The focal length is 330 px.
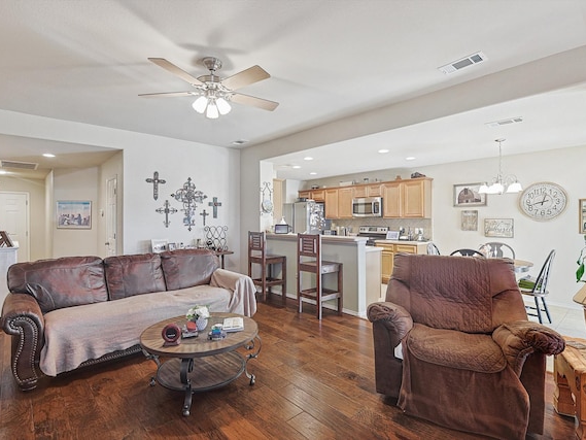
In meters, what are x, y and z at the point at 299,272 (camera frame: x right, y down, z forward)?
(0.08, 0.71, 4.48)

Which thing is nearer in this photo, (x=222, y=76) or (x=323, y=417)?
(x=323, y=417)

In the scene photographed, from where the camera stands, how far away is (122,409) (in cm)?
224

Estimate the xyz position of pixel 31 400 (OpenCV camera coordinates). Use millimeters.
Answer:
(-1898, 1306, 2357)

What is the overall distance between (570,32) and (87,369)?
4.55 m

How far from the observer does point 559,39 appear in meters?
2.38

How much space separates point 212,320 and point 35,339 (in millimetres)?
1335

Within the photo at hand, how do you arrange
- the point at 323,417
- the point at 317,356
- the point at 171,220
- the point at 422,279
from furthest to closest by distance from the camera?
the point at 171,220 > the point at 317,356 > the point at 422,279 > the point at 323,417

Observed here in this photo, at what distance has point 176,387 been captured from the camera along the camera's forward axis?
2338 millimetres

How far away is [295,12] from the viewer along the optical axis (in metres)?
2.05

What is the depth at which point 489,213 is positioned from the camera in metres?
5.93

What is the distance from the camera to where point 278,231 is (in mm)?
5496

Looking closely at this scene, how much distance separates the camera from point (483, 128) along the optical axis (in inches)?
152

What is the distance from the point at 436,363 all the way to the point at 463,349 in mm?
184

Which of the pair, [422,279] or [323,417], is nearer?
[323,417]

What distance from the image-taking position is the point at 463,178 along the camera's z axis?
624 centimetres

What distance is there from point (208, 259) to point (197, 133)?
1.89 metres

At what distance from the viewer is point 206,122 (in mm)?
4289

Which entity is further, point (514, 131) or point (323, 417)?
point (514, 131)

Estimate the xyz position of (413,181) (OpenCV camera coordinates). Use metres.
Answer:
(2.42, -0.77, 6.70)

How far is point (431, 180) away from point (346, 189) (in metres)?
1.92

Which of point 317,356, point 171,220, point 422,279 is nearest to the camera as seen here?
point 422,279

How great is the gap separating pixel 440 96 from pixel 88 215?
246 inches
